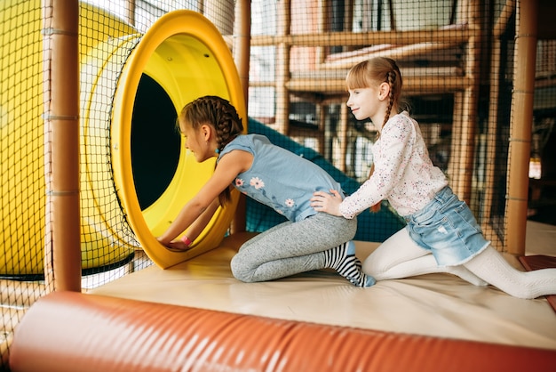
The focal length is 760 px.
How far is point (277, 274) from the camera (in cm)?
239.5
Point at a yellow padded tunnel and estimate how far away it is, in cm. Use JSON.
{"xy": [138, 134], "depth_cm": 300.3}
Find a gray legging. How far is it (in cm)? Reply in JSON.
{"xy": [291, 247], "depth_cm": 237.9}
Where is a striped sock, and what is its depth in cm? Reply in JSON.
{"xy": [347, 264], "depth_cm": 240.6}
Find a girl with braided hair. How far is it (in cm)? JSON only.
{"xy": [267, 189], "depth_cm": 247.7}
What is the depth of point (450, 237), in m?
2.320
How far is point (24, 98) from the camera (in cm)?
255.3
